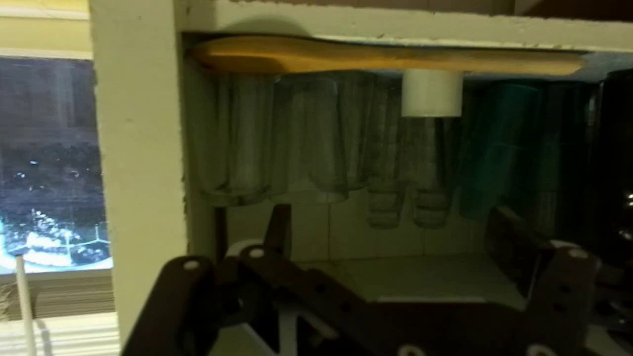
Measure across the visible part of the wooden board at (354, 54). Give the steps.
Physical size ≈ 30.6 cm
Edge pixels: (190, 54), (581, 56)
Size in the image = √((581 - 190)² + (56 - 54)²) = 391 px
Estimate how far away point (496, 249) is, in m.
0.15
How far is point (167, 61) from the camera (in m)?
0.20
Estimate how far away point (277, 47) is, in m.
0.24
